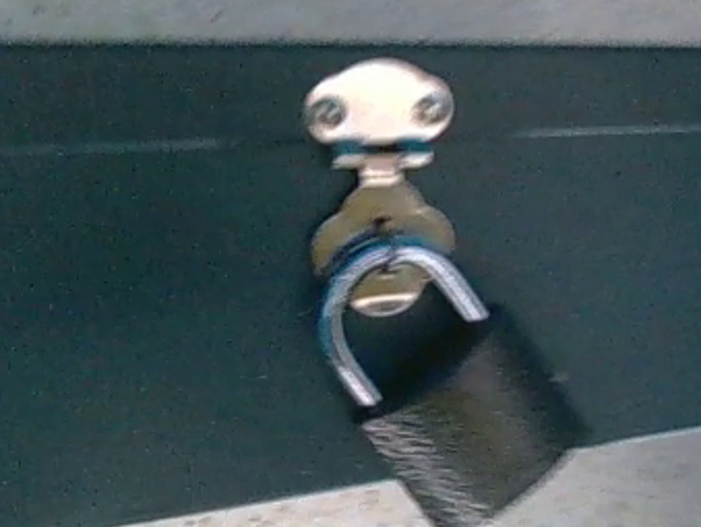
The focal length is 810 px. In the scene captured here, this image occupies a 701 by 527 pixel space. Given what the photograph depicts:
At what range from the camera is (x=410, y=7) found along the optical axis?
0.839 ft

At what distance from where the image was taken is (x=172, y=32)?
0.245 metres

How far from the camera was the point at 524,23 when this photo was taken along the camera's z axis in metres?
0.263

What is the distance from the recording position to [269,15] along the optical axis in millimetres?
249

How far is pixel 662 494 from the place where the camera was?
0.983 feet

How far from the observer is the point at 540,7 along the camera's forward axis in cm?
26.3

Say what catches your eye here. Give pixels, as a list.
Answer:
- black silver-shackled padlock (455, 430)

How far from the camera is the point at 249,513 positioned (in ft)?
0.890

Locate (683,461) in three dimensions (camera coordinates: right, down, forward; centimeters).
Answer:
(13.0, 7.8, 29.9)

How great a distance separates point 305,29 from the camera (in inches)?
9.89
